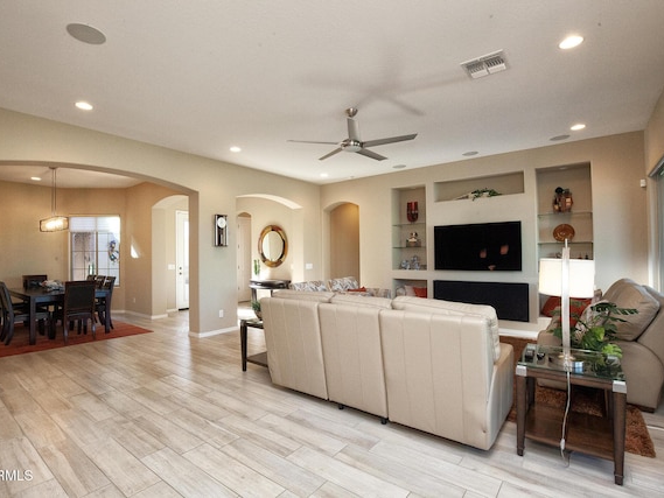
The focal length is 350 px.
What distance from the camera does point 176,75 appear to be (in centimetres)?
308

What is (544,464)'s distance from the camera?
2232 mm

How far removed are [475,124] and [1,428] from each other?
220 inches

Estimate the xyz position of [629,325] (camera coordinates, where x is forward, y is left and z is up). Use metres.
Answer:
(2.99, -2.48, -0.64)

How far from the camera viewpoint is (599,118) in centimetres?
435

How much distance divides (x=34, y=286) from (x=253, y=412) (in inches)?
250

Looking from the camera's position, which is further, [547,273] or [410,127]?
[410,127]

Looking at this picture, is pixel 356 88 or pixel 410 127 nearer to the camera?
pixel 356 88

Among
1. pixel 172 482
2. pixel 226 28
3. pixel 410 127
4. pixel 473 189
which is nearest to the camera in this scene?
pixel 172 482

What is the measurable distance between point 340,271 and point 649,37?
22.0ft

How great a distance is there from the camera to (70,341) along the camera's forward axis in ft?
17.7

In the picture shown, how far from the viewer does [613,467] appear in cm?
222

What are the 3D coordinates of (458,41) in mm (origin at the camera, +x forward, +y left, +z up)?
(2682, -957, 1583)

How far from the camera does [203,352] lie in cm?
479

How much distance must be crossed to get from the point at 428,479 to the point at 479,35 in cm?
305

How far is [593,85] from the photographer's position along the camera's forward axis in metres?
3.48

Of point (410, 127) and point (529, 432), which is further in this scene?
point (410, 127)

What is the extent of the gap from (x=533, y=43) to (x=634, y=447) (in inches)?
118

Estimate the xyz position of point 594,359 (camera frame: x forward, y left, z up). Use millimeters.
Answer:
(2409, -1773, -750)

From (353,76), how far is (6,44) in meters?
2.73

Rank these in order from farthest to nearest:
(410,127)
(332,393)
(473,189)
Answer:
(473,189)
(410,127)
(332,393)

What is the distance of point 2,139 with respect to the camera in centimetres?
368

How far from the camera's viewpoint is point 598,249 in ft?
16.8
